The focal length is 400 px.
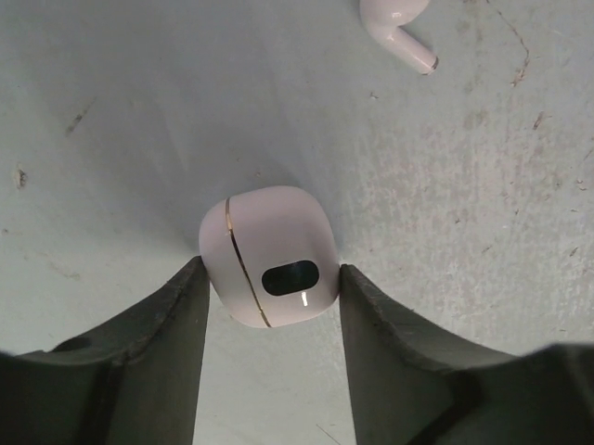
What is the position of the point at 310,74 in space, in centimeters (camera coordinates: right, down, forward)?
(0.4, -4.5, 12.1)

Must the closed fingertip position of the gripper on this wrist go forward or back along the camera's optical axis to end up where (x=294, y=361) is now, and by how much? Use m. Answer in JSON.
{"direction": "forward", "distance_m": 0.041}

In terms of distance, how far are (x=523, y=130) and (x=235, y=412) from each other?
0.19 m

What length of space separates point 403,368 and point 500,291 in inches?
4.70

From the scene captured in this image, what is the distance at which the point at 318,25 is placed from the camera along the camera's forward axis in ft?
0.37

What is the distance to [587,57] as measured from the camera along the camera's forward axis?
122 mm

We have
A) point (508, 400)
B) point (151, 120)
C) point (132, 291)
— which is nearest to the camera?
point (508, 400)

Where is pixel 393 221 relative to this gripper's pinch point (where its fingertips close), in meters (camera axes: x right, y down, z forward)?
(0.044, -0.019, 0.001)

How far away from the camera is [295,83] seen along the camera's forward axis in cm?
12.2

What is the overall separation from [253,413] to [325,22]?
7.47 inches

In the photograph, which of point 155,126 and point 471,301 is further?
point 471,301

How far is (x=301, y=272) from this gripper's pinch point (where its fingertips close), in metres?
0.02

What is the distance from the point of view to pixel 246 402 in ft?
0.68

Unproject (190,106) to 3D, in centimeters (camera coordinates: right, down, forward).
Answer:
(-3.3, -3.7, 12.4)

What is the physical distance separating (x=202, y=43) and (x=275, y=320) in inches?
3.65

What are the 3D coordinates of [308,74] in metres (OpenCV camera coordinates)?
(0.003, -0.045, 0.121)

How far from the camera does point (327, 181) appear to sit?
5.52 inches

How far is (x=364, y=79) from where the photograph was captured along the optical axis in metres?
0.12

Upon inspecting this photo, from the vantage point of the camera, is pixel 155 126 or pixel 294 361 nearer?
pixel 155 126

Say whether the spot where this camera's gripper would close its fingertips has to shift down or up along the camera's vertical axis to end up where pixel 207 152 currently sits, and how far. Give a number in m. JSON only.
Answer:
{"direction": "up", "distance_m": 0.041}

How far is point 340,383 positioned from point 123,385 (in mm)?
157

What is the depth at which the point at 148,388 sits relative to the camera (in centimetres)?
7.4

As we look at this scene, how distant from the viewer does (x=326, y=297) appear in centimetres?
13.9

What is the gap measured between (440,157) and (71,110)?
122mm

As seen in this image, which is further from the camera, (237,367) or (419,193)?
(237,367)

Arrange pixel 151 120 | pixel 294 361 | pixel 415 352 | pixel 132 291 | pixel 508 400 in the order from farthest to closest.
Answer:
1. pixel 294 361
2. pixel 132 291
3. pixel 151 120
4. pixel 415 352
5. pixel 508 400

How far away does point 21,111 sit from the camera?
122mm
